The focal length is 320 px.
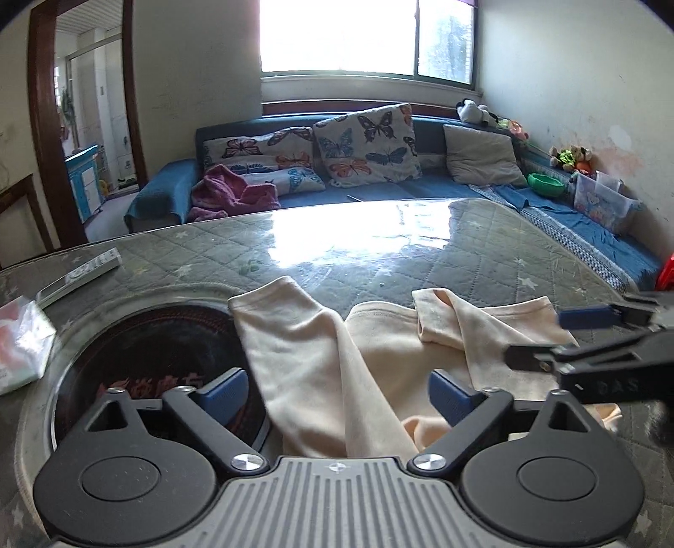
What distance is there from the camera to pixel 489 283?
0.349 metres

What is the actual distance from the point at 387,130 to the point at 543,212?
100.0 cm

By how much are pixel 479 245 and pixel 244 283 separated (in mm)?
328

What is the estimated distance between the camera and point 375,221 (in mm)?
473

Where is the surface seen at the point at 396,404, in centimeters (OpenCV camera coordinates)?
(4.0, 7.6, 21.4)

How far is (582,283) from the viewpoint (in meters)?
0.359

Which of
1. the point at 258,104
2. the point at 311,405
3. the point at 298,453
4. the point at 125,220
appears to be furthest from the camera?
the point at 258,104

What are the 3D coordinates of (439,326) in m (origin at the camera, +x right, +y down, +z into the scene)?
(0.085, 0.025, 0.261)

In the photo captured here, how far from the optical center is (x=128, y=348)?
0.848ft

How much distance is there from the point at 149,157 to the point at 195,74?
0.577 meters

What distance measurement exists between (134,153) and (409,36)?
7.998 ft

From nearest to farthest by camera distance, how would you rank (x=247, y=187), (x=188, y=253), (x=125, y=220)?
(x=188, y=253)
(x=125, y=220)
(x=247, y=187)

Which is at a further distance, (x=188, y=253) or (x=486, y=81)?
(x=486, y=81)

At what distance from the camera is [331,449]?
0.166 metres

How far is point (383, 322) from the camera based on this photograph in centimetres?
26.1

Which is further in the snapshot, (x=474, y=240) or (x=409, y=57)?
(x=409, y=57)

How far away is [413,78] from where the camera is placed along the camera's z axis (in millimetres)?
2245

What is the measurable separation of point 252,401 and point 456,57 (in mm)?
3309

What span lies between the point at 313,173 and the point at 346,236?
127.5 centimetres

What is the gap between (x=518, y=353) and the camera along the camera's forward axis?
16.5 cm

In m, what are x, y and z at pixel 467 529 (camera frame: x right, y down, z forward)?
(0.021, 0.038, 0.038)

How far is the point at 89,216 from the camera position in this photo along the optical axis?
2.279m

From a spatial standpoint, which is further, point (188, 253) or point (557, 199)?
point (557, 199)
